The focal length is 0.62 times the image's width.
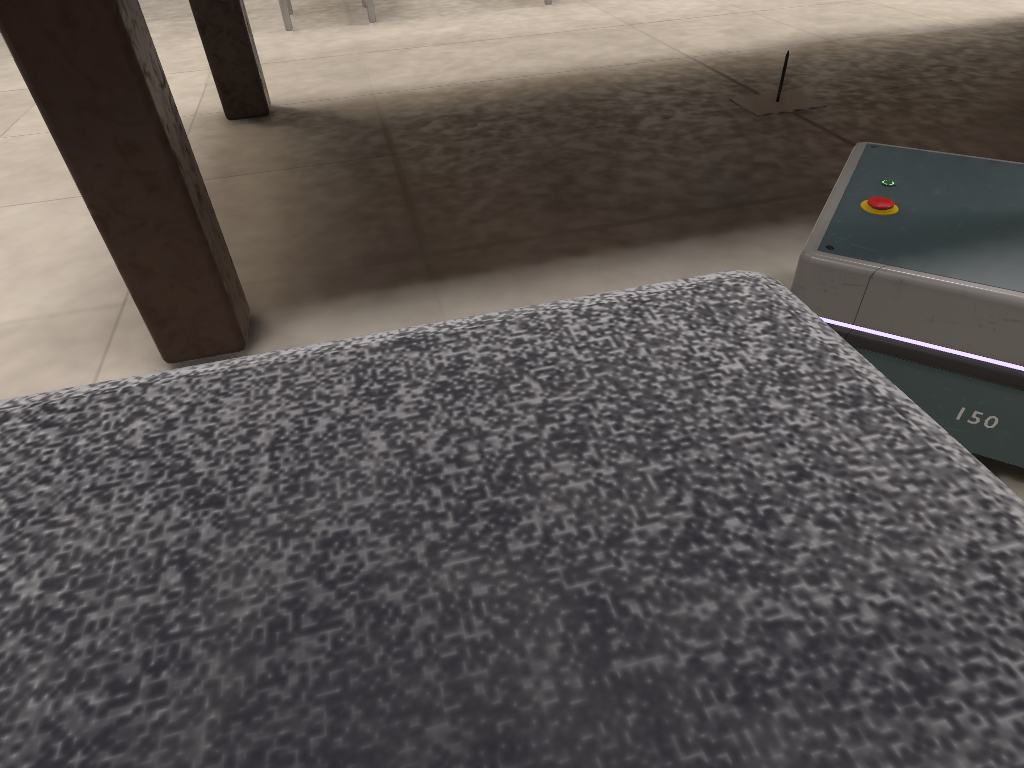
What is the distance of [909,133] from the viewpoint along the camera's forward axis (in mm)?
1787

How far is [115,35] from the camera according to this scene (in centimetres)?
80.4

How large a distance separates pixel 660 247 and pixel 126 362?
1.042m

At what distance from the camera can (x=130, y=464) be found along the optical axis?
298 millimetres

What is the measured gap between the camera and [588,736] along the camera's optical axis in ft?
0.657

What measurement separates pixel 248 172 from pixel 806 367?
5.819 feet

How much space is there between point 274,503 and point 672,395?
0.191 meters

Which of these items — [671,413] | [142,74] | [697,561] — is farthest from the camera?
[142,74]

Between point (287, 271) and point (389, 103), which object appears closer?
point (287, 271)

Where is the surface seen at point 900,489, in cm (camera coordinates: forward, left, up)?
(26.8, -16.1, -4.4)

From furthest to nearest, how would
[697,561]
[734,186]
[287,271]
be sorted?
[734,186] > [287,271] > [697,561]

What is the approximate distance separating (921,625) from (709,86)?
230.0 cm

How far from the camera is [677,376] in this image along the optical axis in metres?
0.329

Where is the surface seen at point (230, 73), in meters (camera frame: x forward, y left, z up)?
(2.016, 0.878, 0.969)

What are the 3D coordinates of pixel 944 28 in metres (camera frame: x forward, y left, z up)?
(2.638, -1.765, 1.451)

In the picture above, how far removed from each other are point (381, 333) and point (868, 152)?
0.995 meters

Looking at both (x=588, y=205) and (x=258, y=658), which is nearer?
(x=258, y=658)

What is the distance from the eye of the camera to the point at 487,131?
1.936 m

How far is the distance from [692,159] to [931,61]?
1.293 m

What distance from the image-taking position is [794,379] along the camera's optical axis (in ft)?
1.062

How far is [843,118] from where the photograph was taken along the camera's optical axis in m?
1.897

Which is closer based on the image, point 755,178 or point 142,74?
point 142,74

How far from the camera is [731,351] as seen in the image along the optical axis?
343 mm
